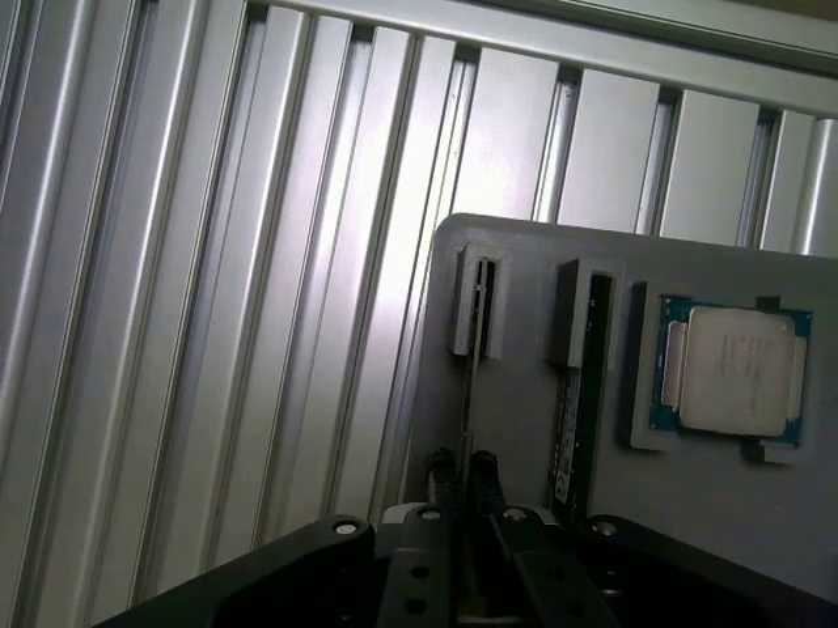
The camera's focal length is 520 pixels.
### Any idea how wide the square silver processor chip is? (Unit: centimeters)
Approximately 3.8 centimeters.

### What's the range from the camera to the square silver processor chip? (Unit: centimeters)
17.3 centimeters or so.

